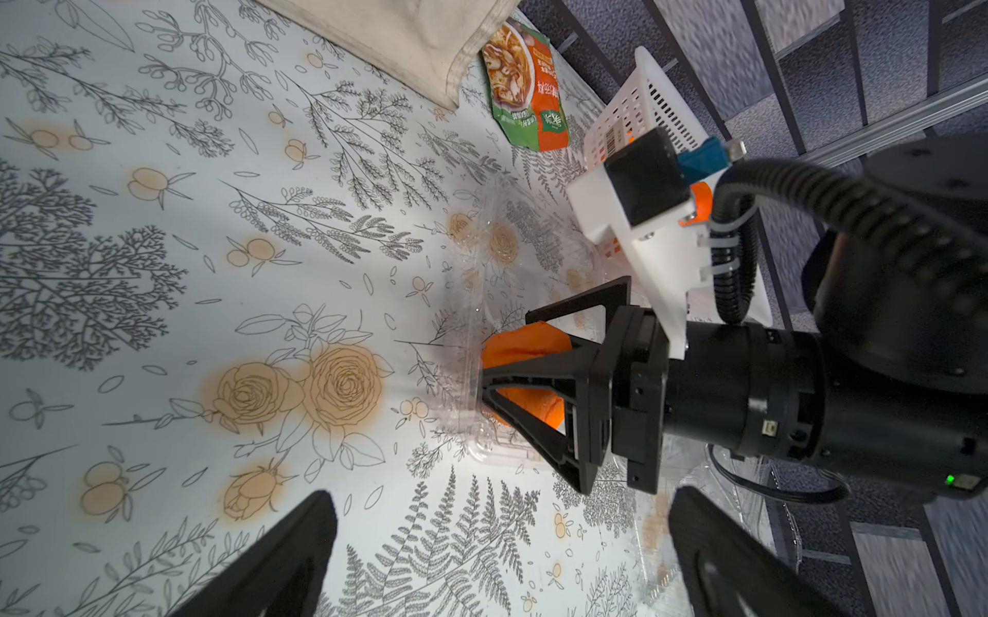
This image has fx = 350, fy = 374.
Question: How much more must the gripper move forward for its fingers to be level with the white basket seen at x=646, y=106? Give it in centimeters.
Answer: 32.4 centimeters

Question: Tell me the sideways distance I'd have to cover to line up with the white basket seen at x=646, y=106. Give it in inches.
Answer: 5.7 inches right

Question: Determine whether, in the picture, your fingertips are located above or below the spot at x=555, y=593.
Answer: above

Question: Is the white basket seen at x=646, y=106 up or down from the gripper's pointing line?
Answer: up

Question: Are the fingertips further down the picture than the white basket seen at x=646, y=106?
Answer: yes

